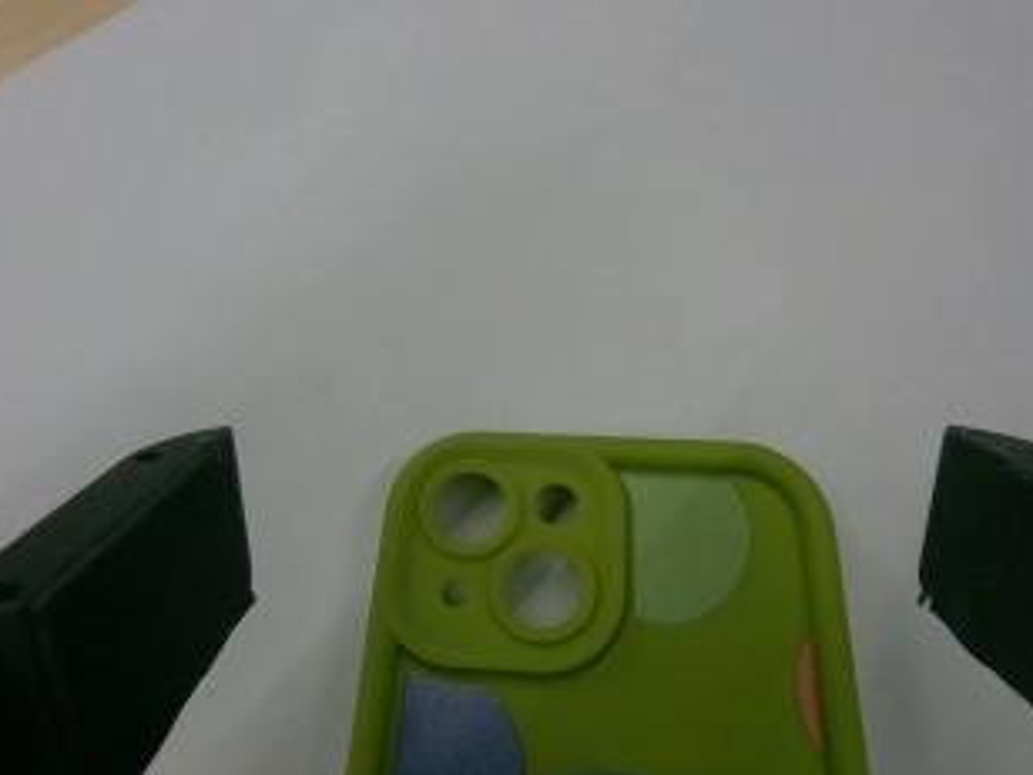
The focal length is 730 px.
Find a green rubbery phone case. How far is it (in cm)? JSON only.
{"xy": [608, 655], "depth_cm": 11.4}
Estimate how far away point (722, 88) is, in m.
0.189
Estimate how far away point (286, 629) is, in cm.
13.0
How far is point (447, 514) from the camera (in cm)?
12.7
